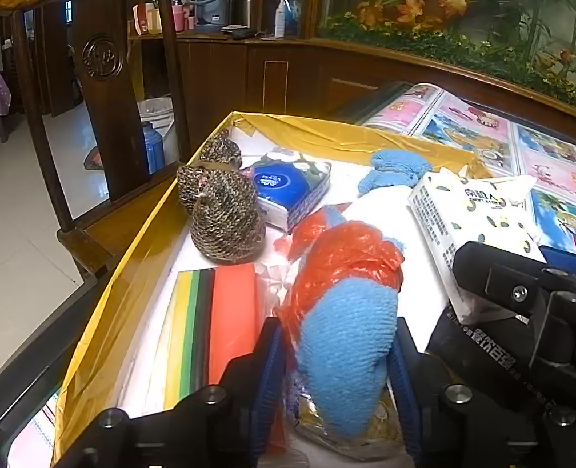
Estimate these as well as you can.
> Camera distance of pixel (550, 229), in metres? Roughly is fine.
0.28 m.
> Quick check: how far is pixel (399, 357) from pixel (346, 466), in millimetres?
72 mm.
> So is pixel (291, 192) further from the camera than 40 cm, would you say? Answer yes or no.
No.
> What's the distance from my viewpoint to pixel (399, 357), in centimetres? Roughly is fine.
9 cm.
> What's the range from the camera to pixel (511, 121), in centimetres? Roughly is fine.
56 cm.
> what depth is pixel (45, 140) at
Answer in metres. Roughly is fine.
0.55 m.
